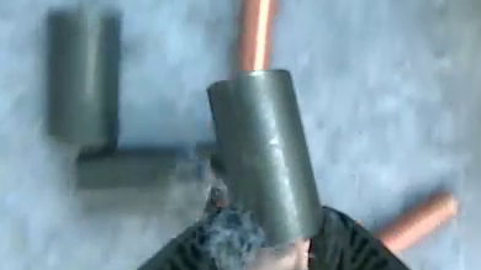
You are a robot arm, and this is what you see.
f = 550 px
the dark grey cylindrical sleeve real width (cm) ... 1.5
the dark grey cylindrical sleeve longest dimension (cm) ... 3.1
